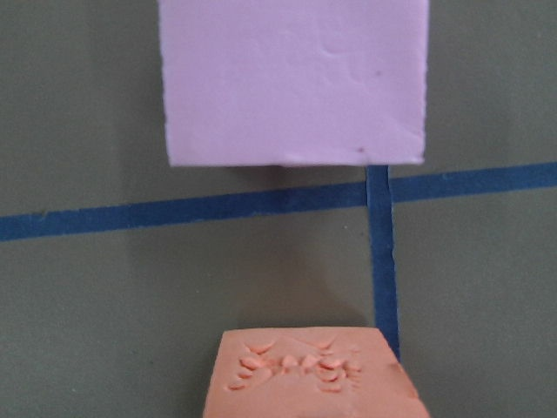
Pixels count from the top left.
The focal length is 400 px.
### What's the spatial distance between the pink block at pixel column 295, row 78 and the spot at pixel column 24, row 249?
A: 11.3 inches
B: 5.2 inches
B

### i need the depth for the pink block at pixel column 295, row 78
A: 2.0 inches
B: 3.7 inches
B

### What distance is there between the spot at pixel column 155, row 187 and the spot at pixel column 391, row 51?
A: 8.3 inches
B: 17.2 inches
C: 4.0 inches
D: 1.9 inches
C

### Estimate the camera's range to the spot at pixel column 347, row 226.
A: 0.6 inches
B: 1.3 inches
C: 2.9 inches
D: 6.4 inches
D

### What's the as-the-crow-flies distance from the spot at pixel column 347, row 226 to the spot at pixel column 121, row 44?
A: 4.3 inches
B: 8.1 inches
A

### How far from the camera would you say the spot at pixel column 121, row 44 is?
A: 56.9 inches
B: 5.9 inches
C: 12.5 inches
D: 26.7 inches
B

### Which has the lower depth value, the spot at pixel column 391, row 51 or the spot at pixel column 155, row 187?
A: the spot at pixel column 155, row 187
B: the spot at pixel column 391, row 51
B

